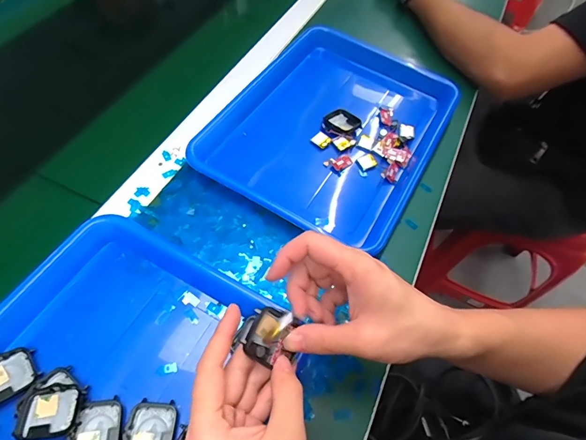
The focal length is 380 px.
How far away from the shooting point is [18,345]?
320 mm

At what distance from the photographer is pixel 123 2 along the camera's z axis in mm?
1114

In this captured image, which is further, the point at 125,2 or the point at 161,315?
the point at 125,2

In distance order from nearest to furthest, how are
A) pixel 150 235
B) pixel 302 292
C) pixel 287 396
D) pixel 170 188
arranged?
pixel 287 396 < pixel 302 292 < pixel 150 235 < pixel 170 188

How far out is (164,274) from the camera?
0.372 metres

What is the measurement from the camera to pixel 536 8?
6.819 feet

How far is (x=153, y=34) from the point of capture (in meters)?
1.197

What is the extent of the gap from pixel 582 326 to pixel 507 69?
1.213ft

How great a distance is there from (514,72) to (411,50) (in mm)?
192

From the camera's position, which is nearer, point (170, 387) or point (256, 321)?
point (256, 321)

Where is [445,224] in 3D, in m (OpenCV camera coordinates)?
(0.321, 0.010, 0.789)

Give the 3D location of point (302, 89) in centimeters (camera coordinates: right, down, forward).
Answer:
(1.4, -19.8, 57.2)

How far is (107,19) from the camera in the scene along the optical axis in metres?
1.123

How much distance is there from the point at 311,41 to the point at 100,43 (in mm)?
882

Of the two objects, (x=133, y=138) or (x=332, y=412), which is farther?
(x=133, y=138)

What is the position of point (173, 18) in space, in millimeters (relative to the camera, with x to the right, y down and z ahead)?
(-379, -639, 1189)

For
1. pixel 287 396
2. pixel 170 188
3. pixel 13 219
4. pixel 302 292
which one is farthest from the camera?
pixel 13 219

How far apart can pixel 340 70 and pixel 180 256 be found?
0.397m

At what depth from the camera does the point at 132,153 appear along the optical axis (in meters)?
0.672

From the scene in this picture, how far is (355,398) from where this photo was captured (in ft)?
1.103

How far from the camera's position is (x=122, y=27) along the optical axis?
1154mm

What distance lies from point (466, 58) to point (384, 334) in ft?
1.591

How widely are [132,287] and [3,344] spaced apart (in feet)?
0.354
